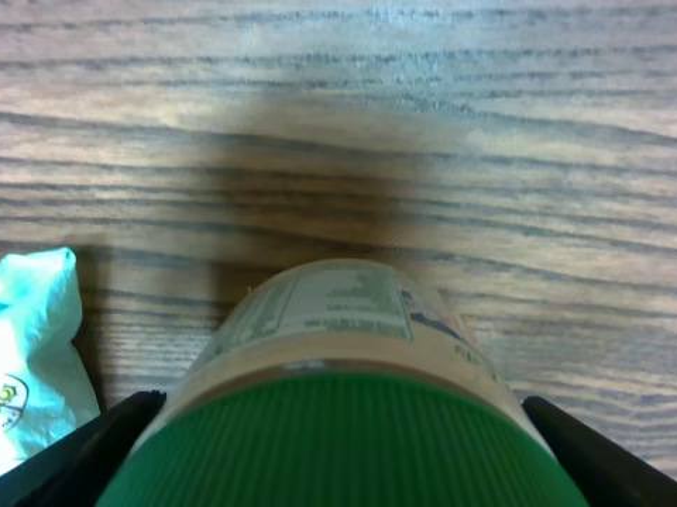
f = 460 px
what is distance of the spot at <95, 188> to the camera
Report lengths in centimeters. Approx. 11.0 centimeters.
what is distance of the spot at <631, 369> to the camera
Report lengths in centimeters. Approx. 11.7 centimeters.
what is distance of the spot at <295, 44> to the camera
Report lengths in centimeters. Approx. 10.2 centimeters.
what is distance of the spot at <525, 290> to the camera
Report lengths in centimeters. Approx. 11.3 centimeters.
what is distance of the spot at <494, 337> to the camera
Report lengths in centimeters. Approx. 11.6 centimeters.
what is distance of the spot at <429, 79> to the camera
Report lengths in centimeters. Approx. 10.3 centimeters.
